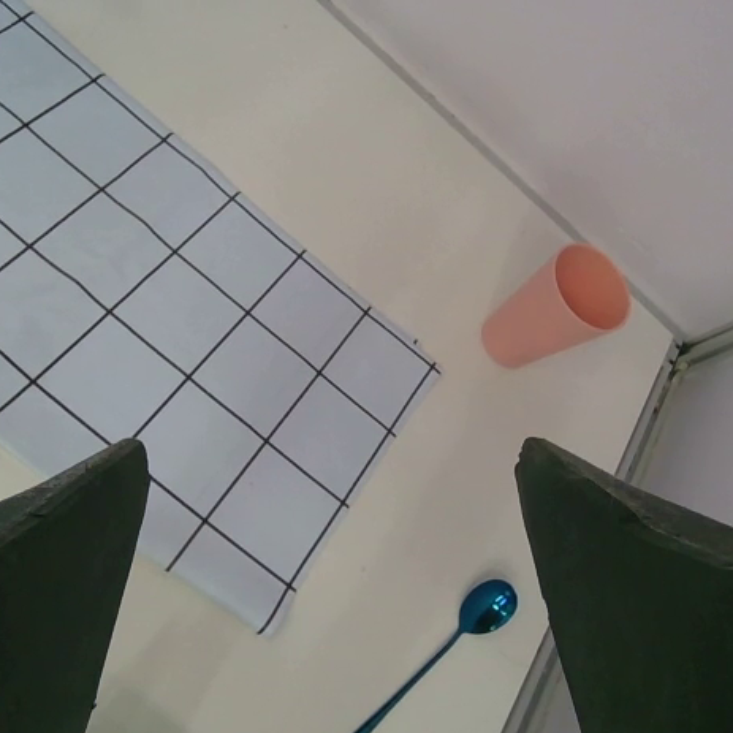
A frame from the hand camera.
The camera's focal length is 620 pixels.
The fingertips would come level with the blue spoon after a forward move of 98 millimeters.
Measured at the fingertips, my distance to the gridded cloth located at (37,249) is 439 millimeters.
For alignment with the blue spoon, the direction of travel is right.
